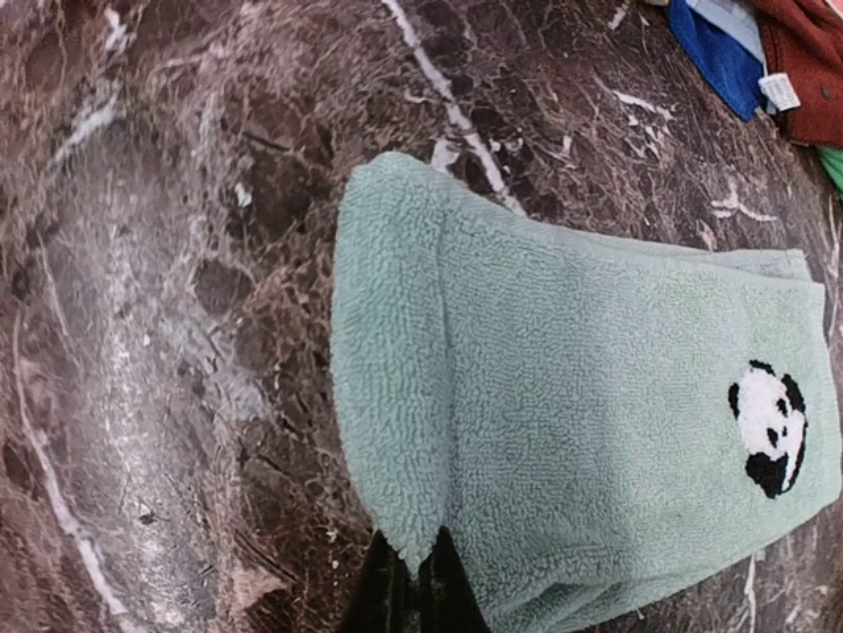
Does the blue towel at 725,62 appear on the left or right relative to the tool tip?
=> right
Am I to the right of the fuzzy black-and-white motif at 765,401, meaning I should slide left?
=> no
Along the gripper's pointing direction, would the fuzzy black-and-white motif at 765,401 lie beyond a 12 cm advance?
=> no
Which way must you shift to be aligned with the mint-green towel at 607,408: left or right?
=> right
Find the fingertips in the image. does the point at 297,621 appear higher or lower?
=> lower
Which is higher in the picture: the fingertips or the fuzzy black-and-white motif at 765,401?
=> the fuzzy black-and-white motif at 765,401
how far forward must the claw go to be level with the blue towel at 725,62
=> ~19.4 cm
